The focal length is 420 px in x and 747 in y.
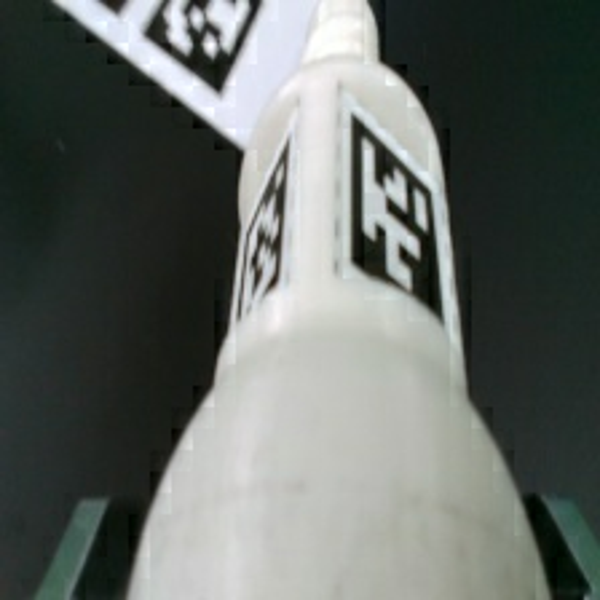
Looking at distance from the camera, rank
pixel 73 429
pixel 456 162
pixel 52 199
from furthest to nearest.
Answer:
pixel 456 162 > pixel 52 199 > pixel 73 429

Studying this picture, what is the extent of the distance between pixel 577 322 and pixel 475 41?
10.8 centimetres

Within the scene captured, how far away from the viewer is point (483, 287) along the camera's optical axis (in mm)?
200

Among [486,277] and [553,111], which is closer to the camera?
[486,277]

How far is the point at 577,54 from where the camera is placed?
0.256 metres

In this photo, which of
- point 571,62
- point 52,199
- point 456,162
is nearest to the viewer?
point 52,199

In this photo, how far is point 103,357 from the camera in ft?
0.566

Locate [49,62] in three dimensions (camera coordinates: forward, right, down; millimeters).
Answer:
(214, -129, -66)

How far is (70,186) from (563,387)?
0.749 feet

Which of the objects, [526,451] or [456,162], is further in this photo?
[456,162]

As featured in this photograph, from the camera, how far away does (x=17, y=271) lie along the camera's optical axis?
0.591 feet

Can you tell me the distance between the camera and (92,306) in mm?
178

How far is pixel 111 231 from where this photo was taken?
19.0cm

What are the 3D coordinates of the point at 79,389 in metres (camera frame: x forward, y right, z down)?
(0.168, -0.089, 0.021)

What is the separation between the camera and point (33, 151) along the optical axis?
7.80 inches

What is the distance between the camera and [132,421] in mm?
166

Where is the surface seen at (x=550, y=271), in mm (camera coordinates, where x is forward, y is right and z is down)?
(207, 120, -6)

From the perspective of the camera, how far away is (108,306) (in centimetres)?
17.9

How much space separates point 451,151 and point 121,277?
16.5cm

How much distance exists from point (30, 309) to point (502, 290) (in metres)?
0.208

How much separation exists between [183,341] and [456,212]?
0.443 ft

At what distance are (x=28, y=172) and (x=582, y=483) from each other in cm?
25.5
